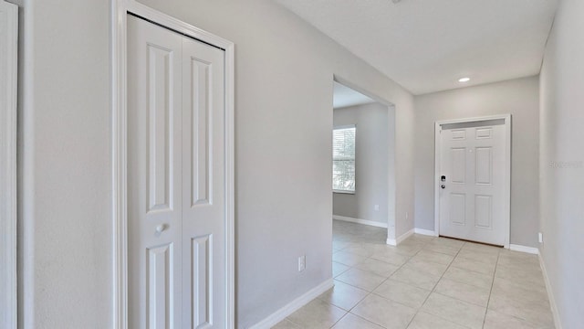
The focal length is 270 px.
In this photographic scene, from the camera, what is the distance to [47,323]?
43.1 inches

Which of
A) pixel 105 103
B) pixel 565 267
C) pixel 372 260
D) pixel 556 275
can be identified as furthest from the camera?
pixel 372 260

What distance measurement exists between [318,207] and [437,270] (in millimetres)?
1764

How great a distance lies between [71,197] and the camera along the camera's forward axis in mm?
1156

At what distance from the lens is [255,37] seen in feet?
6.42

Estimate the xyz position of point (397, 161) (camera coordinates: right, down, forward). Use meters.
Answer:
(1.65, -0.05, 4.20)

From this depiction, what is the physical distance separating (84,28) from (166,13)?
44cm

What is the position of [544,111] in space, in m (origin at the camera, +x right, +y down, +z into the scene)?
(2.89, -0.60, 3.08)

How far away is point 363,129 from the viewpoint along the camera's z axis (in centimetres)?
561

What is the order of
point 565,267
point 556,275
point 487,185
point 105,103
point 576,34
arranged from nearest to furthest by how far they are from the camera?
point 105,103 < point 576,34 < point 565,267 < point 556,275 < point 487,185

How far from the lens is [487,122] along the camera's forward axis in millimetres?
4184

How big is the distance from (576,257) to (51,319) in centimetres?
259

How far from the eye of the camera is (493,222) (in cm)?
415

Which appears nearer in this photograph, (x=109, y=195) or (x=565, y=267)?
(x=109, y=195)

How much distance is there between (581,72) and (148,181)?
7.63 ft

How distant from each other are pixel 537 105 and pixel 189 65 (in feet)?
15.0

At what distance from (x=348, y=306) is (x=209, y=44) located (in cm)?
236

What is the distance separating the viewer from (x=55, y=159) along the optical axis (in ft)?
3.65

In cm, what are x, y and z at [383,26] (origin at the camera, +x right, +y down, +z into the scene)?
(84, -125, 245)

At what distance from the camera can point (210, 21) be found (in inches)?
66.6

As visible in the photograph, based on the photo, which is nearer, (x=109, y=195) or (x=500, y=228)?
(x=109, y=195)

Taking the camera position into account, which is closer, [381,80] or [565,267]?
[565,267]

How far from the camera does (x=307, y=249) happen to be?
246 cm
